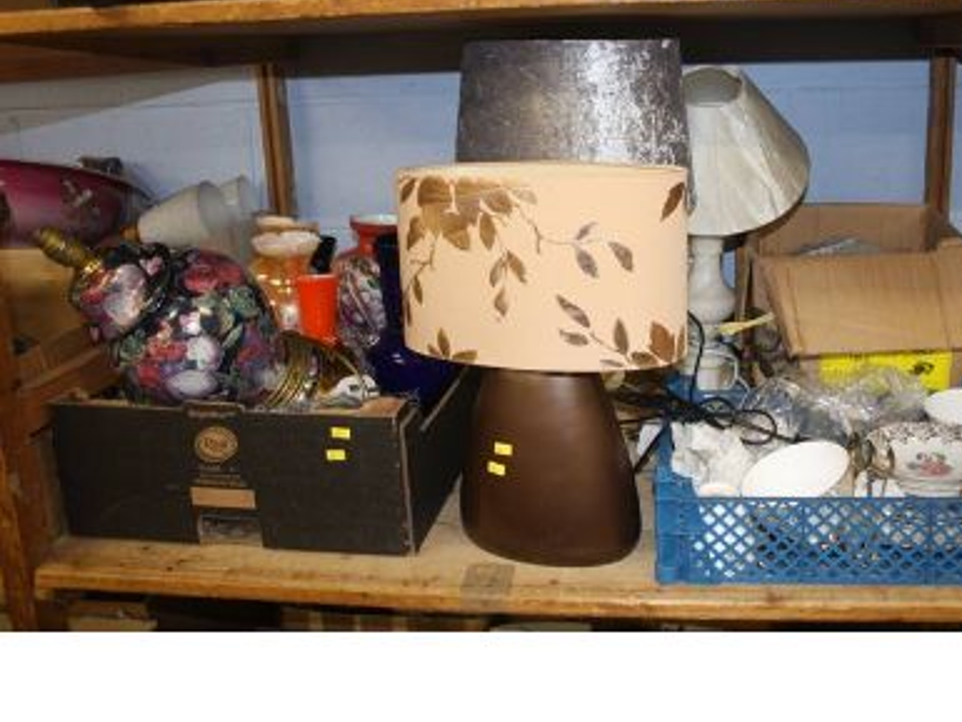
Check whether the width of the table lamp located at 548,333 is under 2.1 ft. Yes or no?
Yes.

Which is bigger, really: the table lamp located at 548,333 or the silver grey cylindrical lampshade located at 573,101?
The table lamp.

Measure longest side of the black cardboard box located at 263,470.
1.4 ft.

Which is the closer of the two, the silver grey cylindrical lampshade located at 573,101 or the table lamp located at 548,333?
The table lamp.

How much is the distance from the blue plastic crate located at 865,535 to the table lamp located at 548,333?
1.3 ft.

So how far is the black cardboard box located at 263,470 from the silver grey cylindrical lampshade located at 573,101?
1.7 ft.

